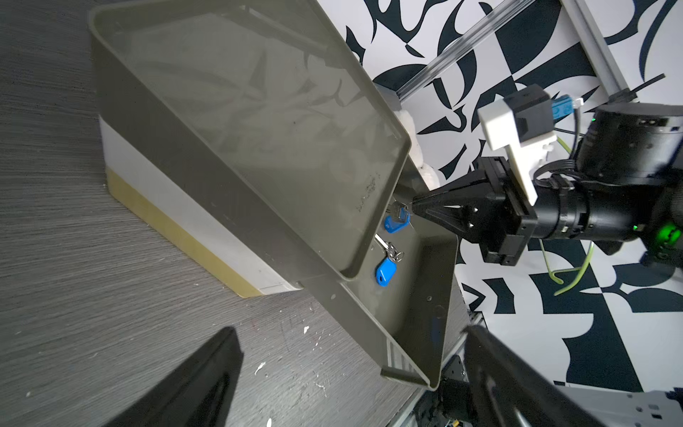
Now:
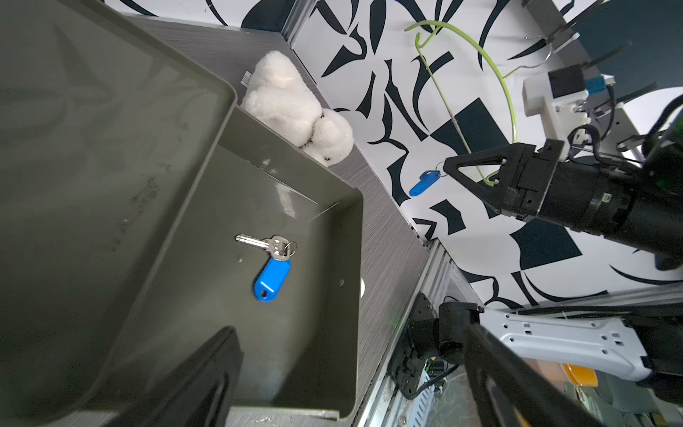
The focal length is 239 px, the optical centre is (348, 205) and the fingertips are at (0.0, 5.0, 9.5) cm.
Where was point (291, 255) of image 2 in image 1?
[398, 261]
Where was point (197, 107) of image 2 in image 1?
[390, 144]
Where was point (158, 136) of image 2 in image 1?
[377, 156]
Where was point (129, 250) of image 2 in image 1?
[364, 214]
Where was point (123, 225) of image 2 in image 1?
[363, 199]
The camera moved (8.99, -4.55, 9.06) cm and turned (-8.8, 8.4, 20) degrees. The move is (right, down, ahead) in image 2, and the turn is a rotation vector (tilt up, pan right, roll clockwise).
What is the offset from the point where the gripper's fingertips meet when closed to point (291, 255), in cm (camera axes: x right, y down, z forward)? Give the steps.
Same point in image 1: (398, 261)
Lens distortion: small
Without the rotation = (398, 261) rotated by (8.8, -8.4, -20) degrees = (371, 210)
Shift in x = 371 - 291 = 80 px
Pixels from centre = 371 - 348 = 23 px
Depth = (focal length · move right - pixels from centre · move ahead) / shift = (239 · 8.99 - 23 · 9.06) / 80 = (2148.61 - 208.38) / 80 = 1940.23 / 80 = 24.3 cm
Right of the camera ≈ -5.7 cm
Down from the camera ≈ 4.7 cm
Offset = (right, down, depth) - fingertips = (-5.7, 4.7, 24.3) - (0.0, 5.0, 9.5) = (-5.7, -0.3, 14.8) cm
Between the fingers? no
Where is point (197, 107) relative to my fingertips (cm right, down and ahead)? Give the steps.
Same point in image 1: (390, 144)
Lens distortion: small
Without the rotation = (390, 144) rotated by (8.8, -8.4, -20) degrees = (326, 99)
Shift in x = 326 - 197 = 129 px
Pixels from centre = 326 - 348 = -22 px
Depth = (focal length · move right - pixels from centre · move ahead) / shift = (239 · 8.99 - (-22) · 9.06) / 129 = (2148.61 - (-199.32)) / 129 = 2347.93 / 129 = 18.2 cm
Right of the camera ≈ -11.5 cm
Down from the camera ≈ -7.0 cm
Offset = (right, down, depth) - fingertips = (-11.5, -7.0, 18.2) - (0.0, 5.0, 9.5) = (-11.5, -12.0, 8.7) cm
Between the fingers? no
